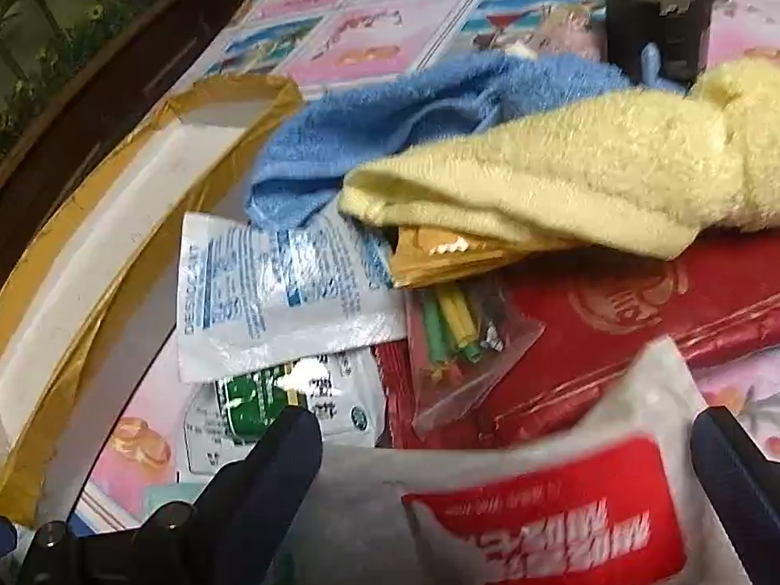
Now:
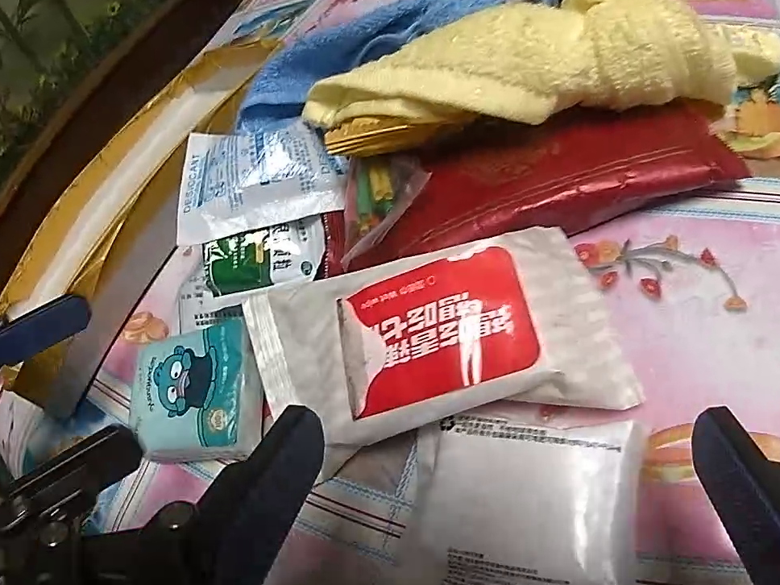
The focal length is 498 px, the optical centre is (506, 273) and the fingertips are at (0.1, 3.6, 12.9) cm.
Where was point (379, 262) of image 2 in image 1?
[473, 444]
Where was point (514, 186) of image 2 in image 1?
[640, 339]
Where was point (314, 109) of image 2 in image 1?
[355, 197]
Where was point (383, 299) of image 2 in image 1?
[486, 507]
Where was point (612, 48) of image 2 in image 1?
[765, 168]
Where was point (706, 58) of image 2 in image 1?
out of view
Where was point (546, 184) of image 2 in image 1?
[679, 338]
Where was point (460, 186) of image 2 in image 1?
[572, 336]
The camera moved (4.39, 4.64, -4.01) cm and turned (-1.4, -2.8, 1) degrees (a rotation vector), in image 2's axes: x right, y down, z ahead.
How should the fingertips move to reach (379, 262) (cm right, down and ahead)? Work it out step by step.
Same point in image 1: (473, 444)
Lens distortion: small
With the camera's turn undone = (473, 444) rotated by (1.4, 2.8, -1) degrees = (500, 431)
Shift in y = 431 − 262 = 169 px
Pixels from centre = 431 − 273 = 158 px
Depth = (focal length × move down − pixels from centre × move ahead) / shift = (498 × 4.64 − 158 × (-4.01)) / 169 = (2310.72 − (-633.58)) / 169 = 2944.3 / 169 = 17.4 cm
Right of the camera = (x − centre x) × depth / focal length = (379 − 506) × 17.4 / 498 = -4.4 cm
Down from the camera = (y − centre y) × depth / focal length = (262 − 273) × 17.4 / 498 = -0.4 cm
Offset = (right, down, depth) − fingertips = (-4.4, -0.4, 17.4) − (0.1, 3.6, 12.9) = (-4.5, -4.0, 4.5) cm
Between the fingers? no
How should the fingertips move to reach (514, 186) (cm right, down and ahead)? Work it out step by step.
Same point in image 1: (640, 339)
Lens distortion: small
With the camera's turn undone = (640, 339) rotated by (1.4, 2.8, -1) degrees = (667, 325)
Shift in x = 667 − 514 = 153 px
Pixels from centre = 667 − 506 = 161 px
Depth = (focal length × move right − pixels from centre × move ahead) / shift = (498 × 4.39 − 161 × (-4.01)) / 153 = (2186.22 − (-645.61)) / 153 = 2831.83 / 153 = 18.5 cm
Right of the camera = (x − centre x) × depth / focal length = (514 − 506) × 18.5 / 498 = 0.3 cm
Down from the camera = (y − centre y) × depth / focal length = (186 − 273) × 18.5 / 498 = -3.2 cm
Offset = (right, down, depth) − fingertips = (0.3, -3.2, 18.5) − (0.1, 3.6, 12.9) = (0.2, -6.8, 5.6) cm
Between the fingers? no
